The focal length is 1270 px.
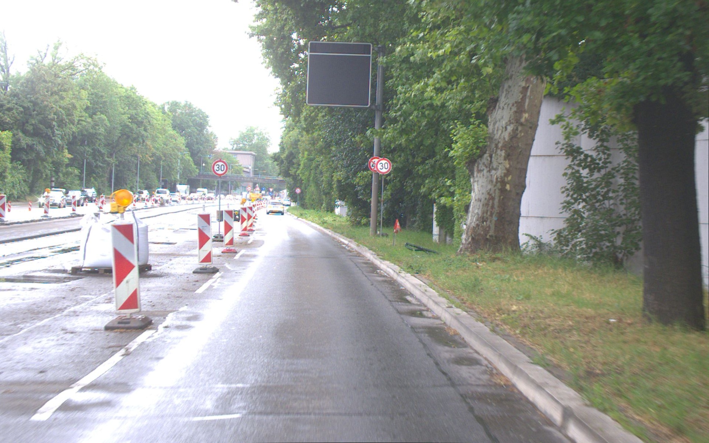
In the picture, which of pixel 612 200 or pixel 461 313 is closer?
pixel 461 313

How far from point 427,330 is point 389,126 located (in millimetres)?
33163

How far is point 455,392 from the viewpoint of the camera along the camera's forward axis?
9930 millimetres

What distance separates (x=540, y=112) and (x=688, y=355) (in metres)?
16.3

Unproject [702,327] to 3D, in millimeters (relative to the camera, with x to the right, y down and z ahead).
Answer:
(3746, 1169, 13523)

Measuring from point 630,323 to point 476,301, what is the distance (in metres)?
3.80

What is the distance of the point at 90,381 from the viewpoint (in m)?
10.4

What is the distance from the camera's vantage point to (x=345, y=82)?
47362mm

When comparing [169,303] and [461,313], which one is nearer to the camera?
[461,313]

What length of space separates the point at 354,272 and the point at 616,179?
5.91 metres

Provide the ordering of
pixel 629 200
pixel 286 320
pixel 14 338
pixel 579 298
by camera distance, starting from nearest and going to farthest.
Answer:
1. pixel 14 338
2. pixel 286 320
3. pixel 579 298
4. pixel 629 200

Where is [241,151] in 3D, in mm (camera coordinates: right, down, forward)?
(-4046, -2380, 46196)

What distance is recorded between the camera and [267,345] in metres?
13.2

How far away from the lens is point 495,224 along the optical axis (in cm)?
2684

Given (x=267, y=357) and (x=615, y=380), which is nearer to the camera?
(x=615, y=380)

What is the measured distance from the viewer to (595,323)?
1357cm

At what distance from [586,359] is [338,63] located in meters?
37.5

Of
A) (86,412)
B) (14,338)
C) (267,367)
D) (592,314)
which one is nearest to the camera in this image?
(86,412)

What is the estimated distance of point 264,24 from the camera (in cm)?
5445

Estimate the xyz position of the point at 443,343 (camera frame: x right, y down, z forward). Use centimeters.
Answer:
(97, 134, 1353)

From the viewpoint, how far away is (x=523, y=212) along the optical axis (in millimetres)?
26857

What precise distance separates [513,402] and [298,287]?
12.1 metres

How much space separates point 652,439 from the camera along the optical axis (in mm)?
7284
